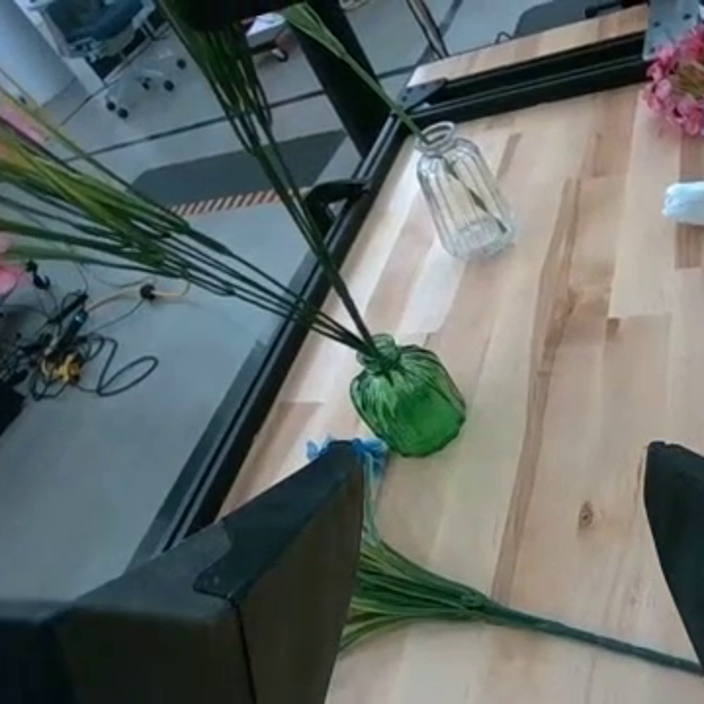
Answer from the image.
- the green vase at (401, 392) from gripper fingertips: 30 cm.
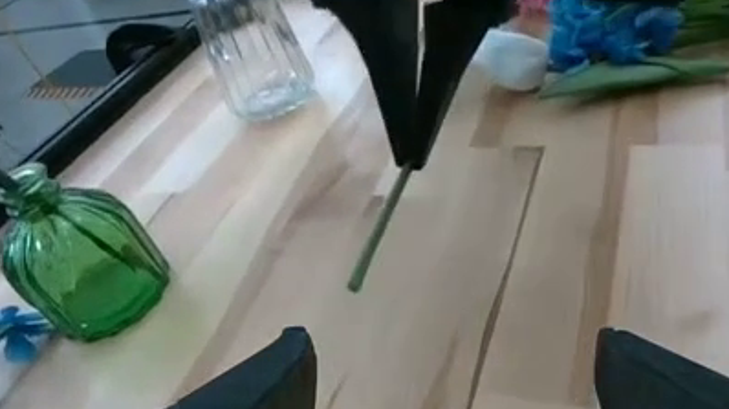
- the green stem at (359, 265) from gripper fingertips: 18 cm.
